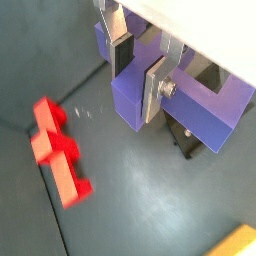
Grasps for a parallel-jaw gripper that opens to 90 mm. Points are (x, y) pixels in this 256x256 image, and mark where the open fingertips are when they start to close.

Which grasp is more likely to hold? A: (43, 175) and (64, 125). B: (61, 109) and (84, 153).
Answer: A

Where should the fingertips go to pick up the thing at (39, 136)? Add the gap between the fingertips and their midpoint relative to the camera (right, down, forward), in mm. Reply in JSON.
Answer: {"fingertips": [[33, 158], [72, 137]], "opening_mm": 79, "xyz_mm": [-129, 26, 278]}

